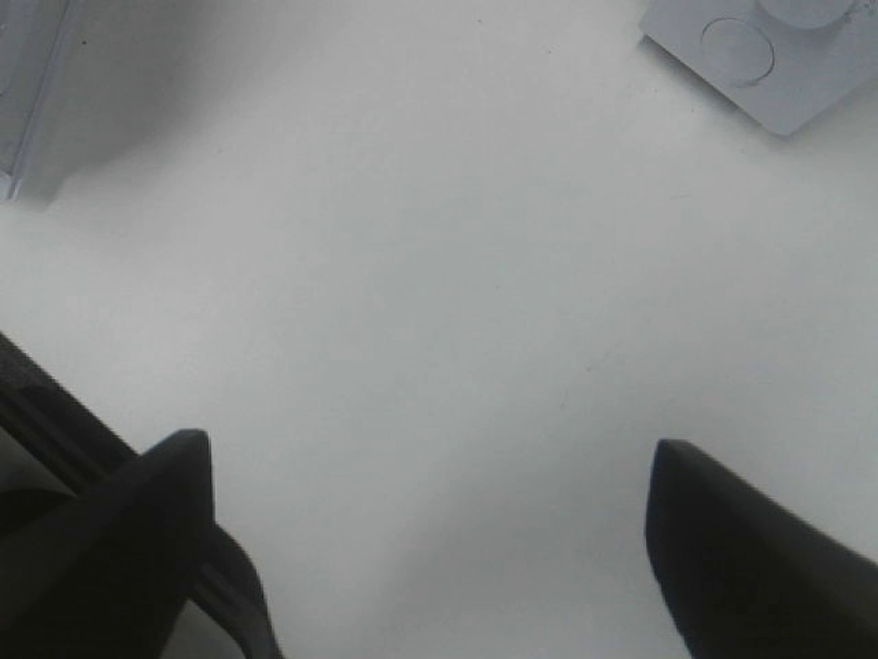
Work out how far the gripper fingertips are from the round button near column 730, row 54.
28.3 centimetres
